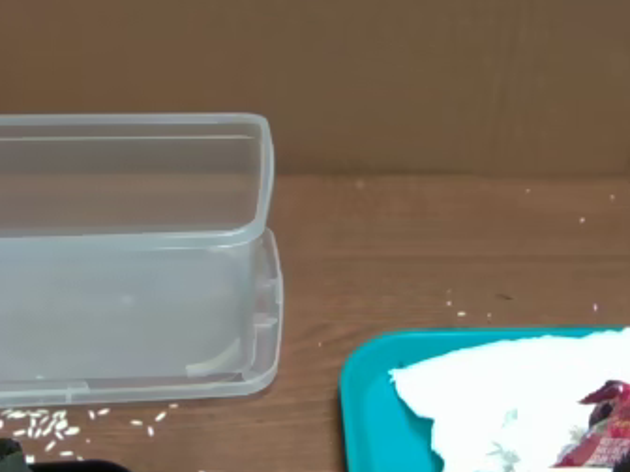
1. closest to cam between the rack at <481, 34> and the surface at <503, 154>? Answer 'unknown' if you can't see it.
unknown
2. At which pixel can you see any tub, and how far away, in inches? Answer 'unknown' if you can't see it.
<4, 257>, 11.2 inches
